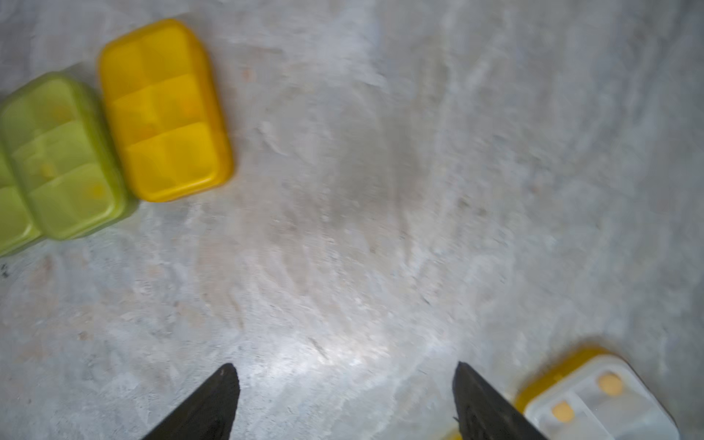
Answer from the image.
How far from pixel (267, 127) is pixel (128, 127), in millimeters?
91 millimeters
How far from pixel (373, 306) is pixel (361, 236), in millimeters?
48 millimeters
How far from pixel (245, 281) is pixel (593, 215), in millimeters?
242 millimeters
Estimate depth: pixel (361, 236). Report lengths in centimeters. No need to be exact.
18 centimeters
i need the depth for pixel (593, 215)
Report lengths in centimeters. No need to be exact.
16 centimeters
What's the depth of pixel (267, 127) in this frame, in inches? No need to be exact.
7 inches
